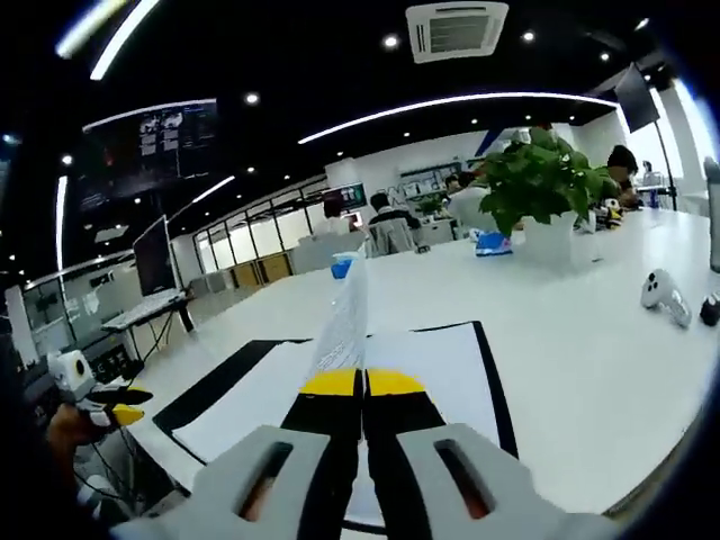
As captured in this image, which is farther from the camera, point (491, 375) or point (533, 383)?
point (491, 375)

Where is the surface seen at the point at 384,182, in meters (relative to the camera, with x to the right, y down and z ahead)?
(0.507, -1.871, 5.032)

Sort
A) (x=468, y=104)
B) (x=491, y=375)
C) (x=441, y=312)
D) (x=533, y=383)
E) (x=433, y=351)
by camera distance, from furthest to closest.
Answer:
(x=468, y=104)
(x=441, y=312)
(x=433, y=351)
(x=491, y=375)
(x=533, y=383)

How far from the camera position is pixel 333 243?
1385mm

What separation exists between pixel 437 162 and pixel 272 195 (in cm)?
385.6

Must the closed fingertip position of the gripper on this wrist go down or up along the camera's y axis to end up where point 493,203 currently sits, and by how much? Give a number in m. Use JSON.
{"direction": "up", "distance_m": 0.216}

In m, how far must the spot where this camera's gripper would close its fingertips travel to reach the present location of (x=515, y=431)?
0.152

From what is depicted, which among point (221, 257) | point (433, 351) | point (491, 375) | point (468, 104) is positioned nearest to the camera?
point (491, 375)

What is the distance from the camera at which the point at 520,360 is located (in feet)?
0.728

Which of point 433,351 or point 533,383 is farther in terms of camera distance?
point 433,351

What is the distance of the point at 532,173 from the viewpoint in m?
0.366

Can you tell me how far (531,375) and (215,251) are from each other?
622.2cm

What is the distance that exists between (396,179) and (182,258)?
17.929ft

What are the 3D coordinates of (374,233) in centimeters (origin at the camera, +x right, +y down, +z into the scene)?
(13.0, -34.2, 241.4)

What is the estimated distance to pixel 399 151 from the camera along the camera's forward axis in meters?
4.875

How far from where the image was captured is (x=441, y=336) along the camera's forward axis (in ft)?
1.098

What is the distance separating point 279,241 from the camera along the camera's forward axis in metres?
5.292

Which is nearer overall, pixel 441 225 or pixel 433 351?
pixel 433 351

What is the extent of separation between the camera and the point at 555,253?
17.24 inches

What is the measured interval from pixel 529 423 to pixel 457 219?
2.593 meters

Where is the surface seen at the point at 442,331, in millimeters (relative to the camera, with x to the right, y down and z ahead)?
(128, 102, 350)

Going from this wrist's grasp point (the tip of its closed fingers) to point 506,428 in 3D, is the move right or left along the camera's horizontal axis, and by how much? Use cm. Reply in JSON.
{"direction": "right", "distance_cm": 11.7}

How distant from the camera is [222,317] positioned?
0.789m

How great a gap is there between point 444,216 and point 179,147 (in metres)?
3.038

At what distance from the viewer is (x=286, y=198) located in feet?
17.047

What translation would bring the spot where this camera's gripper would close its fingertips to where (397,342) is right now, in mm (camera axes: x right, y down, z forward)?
(46, 64, 228)

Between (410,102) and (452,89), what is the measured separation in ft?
2.725
